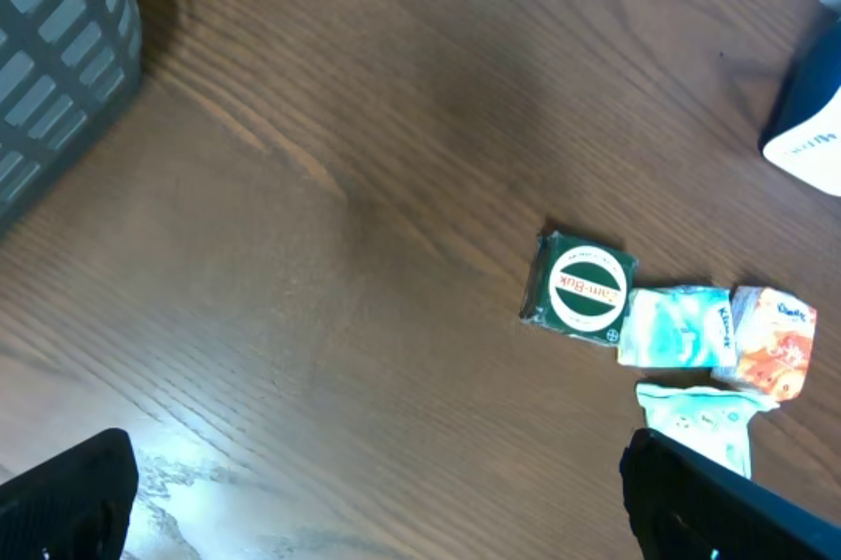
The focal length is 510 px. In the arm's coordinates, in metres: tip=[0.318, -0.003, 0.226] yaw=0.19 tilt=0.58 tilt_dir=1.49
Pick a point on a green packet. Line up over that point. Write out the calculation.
Green packet: at (580, 280)
Where the gripper would land: (308, 369)
Gap right in the image ≈ 0.172 m
Gap up in the image ≈ 0.059 m
Image right, in the arm's axes = (cos(yaw), sin(yaw)) = (cos(0.19), sin(0.19)) = (0.982, 0.189)
Image up, in the arm's axes = (-sin(yaw), cos(yaw)) = (-0.189, 0.982)
Move = gap right * image right + gap up * image up = 0.172 * (0.982, 0.189) + 0.059 * (-0.189, 0.982) = (0.158, 0.090) m
Goal = tip + move = (0.318, -0.003) + (0.158, 0.090) = (0.476, 0.087) m
Distance to move = sqrt(0.158^2 + 0.090^2) = 0.182 m
Lined up to begin with (within 0.02 m)? 0.182 >= 0.02, so no
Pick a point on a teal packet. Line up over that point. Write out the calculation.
Teal packet: at (676, 335)
Where the gripper would land: (308, 369)
Gap right in the image ≈ 0.239 m
Gap up in the image ≈ 0.023 m
Image right, in the arm's axes = (cos(yaw), sin(yaw)) = (cos(0.19), sin(0.19)) = (0.982, 0.189)
Image up, in the arm's axes = (-sin(yaw), cos(yaw)) = (-0.189, 0.982)
Move = gap right * image right + gap up * image up = 0.239 * (0.982, 0.189) + 0.023 * (-0.189, 0.982) = (0.230, 0.068) m
Goal = tip + move = (0.318, -0.003) + (0.230, 0.068) = (0.548, 0.065) m
Distance to move = sqrt(0.230^2 + 0.068^2) = 0.240 m
Lined up to begin with (within 0.02 m)? 0.240 >= 0.02, so no
